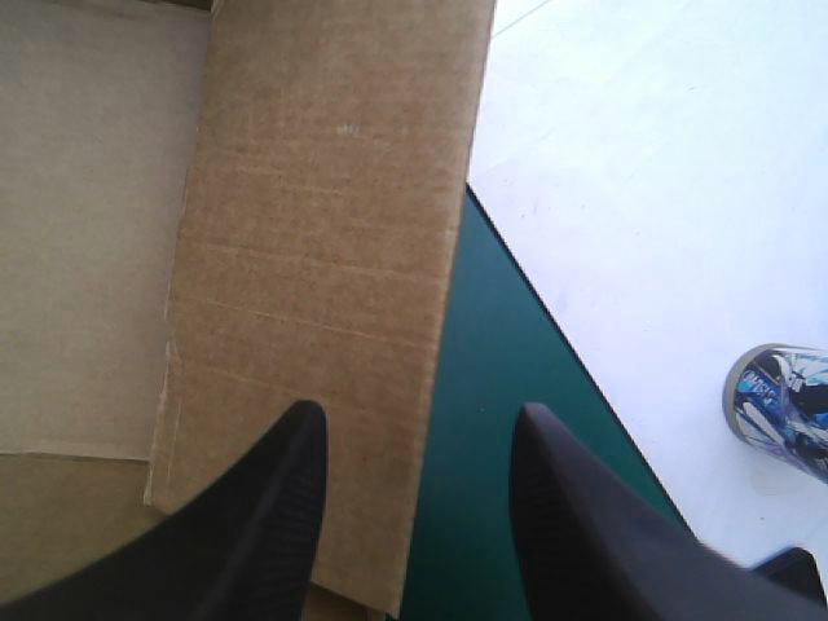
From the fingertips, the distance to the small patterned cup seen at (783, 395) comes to 217mm.
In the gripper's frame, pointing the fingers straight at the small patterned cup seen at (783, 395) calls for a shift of 155mm to the right and 69mm down.
